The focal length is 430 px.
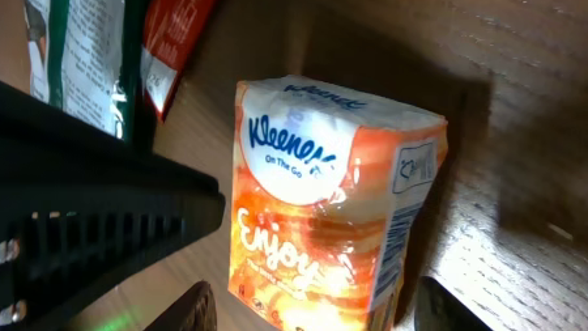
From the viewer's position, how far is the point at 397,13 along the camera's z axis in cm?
11.1

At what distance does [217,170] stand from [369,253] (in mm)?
94

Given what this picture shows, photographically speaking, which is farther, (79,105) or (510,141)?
(79,105)

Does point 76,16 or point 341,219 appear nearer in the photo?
point 341,219

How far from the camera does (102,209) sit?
0.12m

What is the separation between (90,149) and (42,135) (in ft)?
0.04

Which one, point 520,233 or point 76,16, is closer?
point 520,233

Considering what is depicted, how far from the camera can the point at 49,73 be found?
0.23 metres

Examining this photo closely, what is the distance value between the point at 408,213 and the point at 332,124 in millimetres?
30

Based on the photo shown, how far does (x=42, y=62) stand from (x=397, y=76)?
0.20 m

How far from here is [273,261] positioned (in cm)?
11.8

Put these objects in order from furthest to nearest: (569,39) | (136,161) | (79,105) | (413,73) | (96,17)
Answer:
(79,105) > (96,17) > (136,161) > (413,73) > (569,39)

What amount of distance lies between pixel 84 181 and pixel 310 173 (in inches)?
2.27

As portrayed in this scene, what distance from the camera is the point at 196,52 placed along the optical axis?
171 millimetres

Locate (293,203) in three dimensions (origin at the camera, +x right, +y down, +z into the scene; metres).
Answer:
(0.000, 0.010, 0.108)

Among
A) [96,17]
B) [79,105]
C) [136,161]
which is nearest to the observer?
[136,161]

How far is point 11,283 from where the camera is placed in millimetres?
112

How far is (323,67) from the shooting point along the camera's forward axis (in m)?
0.13

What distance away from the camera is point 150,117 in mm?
201

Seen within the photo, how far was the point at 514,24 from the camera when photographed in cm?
9.3

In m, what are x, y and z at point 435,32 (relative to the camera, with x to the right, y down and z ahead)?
(0.036, -0.034, 0.105)

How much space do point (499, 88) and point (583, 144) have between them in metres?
0.02

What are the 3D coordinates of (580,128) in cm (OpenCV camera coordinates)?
(6.2, -0.8, 8.8)
